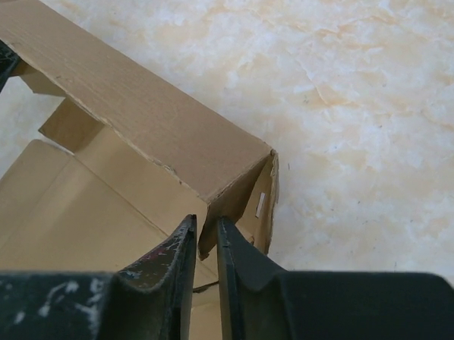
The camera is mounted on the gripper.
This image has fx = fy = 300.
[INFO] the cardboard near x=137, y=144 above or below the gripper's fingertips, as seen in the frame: Above
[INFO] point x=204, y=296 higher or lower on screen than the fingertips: Lower
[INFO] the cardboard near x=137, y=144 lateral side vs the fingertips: Left
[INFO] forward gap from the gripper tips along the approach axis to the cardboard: 31 mm
